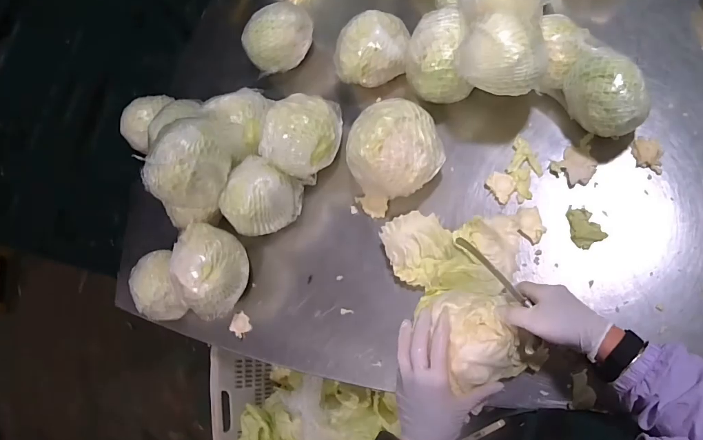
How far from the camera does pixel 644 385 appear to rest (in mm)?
303

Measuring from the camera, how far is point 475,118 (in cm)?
63.3

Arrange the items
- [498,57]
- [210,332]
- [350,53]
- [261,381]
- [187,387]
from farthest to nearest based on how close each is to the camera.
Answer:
[187,387]
[261,381]
[210,332]
[350,53]
[498,57]

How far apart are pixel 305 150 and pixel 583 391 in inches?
19.82

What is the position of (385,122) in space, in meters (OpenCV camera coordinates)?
(0.040, -0.120, 0.519)

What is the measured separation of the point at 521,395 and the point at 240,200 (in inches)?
18.86

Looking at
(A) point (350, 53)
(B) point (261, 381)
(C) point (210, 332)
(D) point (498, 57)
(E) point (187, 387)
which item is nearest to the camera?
(D) point (498, 57)

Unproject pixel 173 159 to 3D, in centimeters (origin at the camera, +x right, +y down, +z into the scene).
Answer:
(-25.3, -7.7, 54.9)

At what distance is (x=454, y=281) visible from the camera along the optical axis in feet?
1.816

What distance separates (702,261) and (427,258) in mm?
399

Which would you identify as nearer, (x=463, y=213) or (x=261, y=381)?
(x=463, y=213)

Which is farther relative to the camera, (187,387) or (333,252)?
(187,387)

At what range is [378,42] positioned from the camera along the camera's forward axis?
605mm

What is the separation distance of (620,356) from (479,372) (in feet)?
0.511

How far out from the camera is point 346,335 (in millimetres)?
617

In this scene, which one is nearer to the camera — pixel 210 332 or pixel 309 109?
pixel 309 109

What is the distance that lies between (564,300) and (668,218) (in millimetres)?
241

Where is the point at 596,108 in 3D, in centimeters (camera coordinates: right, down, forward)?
(30.6, -14.4, 45.9)

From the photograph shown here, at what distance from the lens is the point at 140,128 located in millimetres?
827

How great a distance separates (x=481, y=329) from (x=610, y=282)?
0.697ft

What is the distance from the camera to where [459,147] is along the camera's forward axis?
2.050 ft

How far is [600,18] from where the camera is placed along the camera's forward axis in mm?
603

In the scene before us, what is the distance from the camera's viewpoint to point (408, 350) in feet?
1.486
